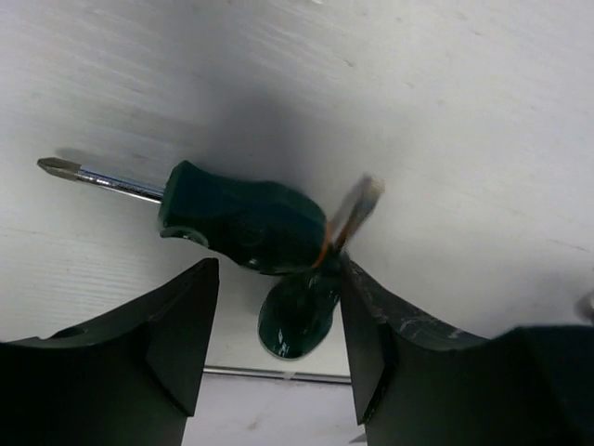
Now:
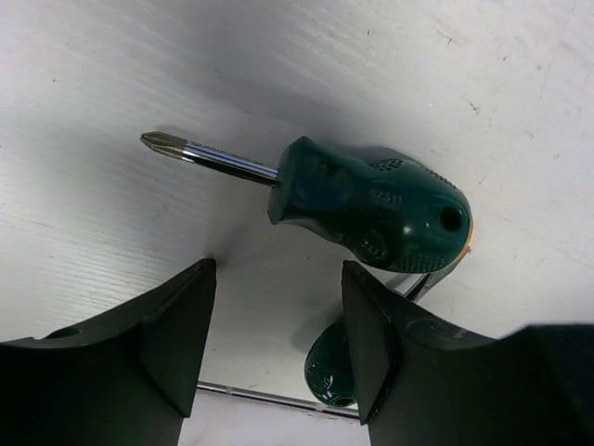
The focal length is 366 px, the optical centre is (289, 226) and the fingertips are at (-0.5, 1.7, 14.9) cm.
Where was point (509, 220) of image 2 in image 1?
[414, 170]
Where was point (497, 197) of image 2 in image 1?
[398, 149]
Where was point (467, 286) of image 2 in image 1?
[394, 238]
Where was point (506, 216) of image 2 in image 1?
[411, 166]
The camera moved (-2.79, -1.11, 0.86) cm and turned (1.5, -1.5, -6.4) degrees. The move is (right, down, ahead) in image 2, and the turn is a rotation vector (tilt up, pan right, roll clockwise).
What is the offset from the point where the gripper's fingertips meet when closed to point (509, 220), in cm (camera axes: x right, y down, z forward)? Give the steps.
Match in image 1: (414, 170)
Lens distortion: small
Without the rotation = (414, 170) rotated by (-1.5, 1.5, 6.4) degrees = (429, 194)
Parallax in x = 429 − 509 = -80 px
Pixels from centre = 429 − 289 = 140 px
Depth = (focal length × move right − pixels from centre × move ahead) ÷ parallax = (366 × (-2.79) − 140 × 0.86) ÷ (-80) = (-1021.14 − 120.4) ÷ (-80) = -1141.54 ÷ (-80) = 14.3 cm
Right of the camera = (x − centre x) × depth ÷ focal length = (509 − 289) × 14.3 ÷ 366 = 8.6 cm
Down from the camera = (y − centre y) × depth ÷ focal length = (220 − 226) × 14.3 ÷ 366 = -0.2 cm
Offset = (right, down, depth) − fingertips = (8.6, -0.2, 14.3) − (-0.5, 1.7, 14.9) = (9.1, -1.9, -0.6) cm
Between the fingers? no
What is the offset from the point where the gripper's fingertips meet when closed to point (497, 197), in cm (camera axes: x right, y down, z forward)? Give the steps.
Match in image 1: (398, 149)
Lens distortion: small
Without the rotation = (398, 149) rotated by (-1.5, 1.5, 6.4) degrees = (415, 172)
Parallax in x = 415 − 497 = -82 px
Pixels from centre = 415 − 289 = 126 px
Depth = (focal length × move right − pixels from centre × move ahead) ÷ parallax = (366 × (-2.79) − 126 × 0.86) ÷ (-82) = (-1021.14 − 108.36) ÷ (-82) = -1129.5 ÷ (-82) = 13.8 cm
Right of the camera = (x − centre x) × depth ÷ focal length = (497 − 289) × 13.8 ÷ 366 = 7.8 cm
Down from the camera = (y − centre y) × depth ÷ focal length = (197 − 226) × 13.8 ÷ 366 = -1.1 cm
Offset = (right, down, depth) − fingertips = (7.8, -1.1, 13.8) − (-0.5, 1.7, 14.9) = (8.3, -2.8, -1.1) cm
Between the fingers? no
